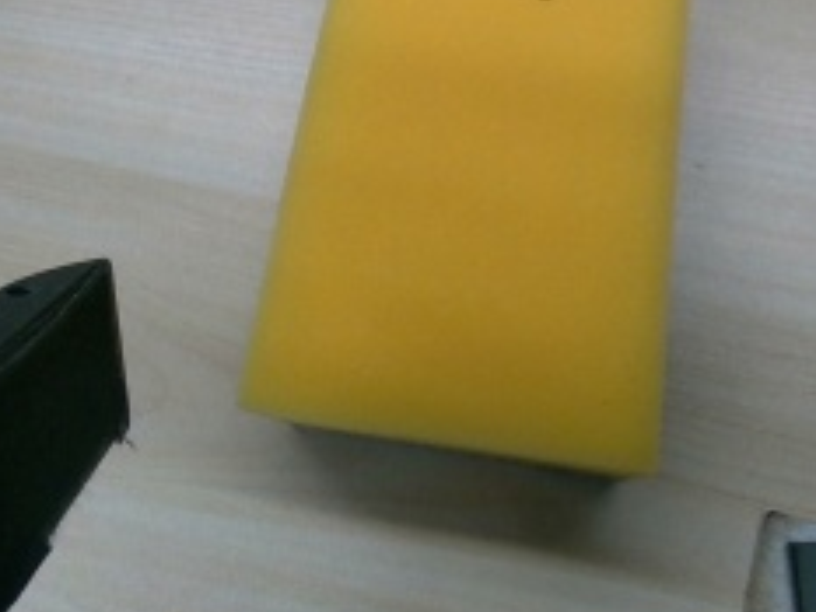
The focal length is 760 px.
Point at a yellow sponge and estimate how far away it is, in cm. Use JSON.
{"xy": [464, 319], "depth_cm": 12.6}
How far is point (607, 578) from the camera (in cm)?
14.3
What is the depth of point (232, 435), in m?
0.160
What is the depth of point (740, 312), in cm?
15.5
